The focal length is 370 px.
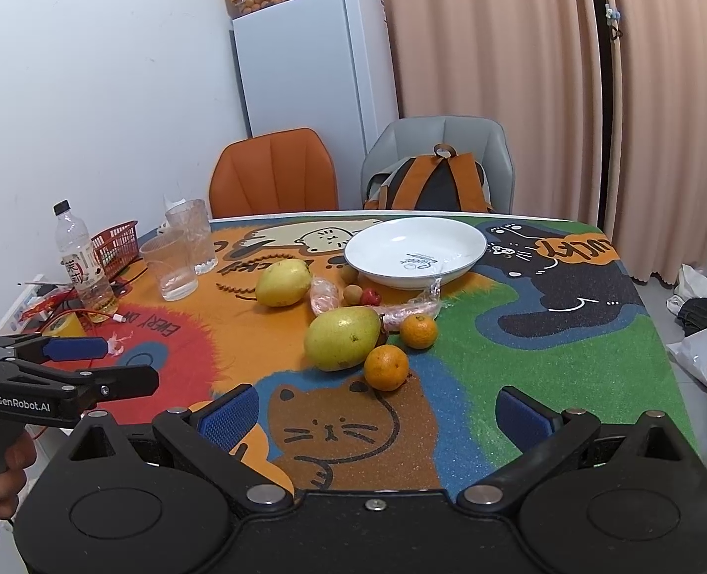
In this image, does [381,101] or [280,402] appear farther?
[381,101]

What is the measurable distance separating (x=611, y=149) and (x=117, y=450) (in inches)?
73.99

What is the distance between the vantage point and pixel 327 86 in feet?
4.031

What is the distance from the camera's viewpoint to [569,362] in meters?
0.328

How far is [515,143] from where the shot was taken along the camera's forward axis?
4.942 ft

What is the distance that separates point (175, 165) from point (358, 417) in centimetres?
112.8

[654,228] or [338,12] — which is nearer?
[338,12]

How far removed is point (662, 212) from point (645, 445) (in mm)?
1975

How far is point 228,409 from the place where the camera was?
108 millimetres

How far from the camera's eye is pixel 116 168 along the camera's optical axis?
0.886m

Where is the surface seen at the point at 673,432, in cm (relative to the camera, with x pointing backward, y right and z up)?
(-6.0, 7.8, -3.5)

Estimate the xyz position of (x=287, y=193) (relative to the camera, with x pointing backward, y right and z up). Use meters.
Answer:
(-1.353, -0.249, 0.352)

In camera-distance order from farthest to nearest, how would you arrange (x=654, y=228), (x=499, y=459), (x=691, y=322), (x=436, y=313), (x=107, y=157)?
1. (x=654, y=228)
2. (x=691, y=322)
3. (x=107, y=157)
4. (x=436, y=313)
5. (x=499, y=459)

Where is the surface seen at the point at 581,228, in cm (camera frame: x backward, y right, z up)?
(-59.2, 42.4, 11.3)

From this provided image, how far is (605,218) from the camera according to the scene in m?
1.483

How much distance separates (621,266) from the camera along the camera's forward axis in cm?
46.3

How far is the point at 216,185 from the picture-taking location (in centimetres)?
127.5

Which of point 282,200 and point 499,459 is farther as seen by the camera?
point 282,200

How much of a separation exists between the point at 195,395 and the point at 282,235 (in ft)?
1.433

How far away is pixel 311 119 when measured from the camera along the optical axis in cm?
131.5

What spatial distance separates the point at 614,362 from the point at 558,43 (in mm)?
1593

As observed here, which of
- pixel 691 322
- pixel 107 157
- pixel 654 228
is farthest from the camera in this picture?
pixel 654 228

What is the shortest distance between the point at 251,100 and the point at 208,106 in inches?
7.95
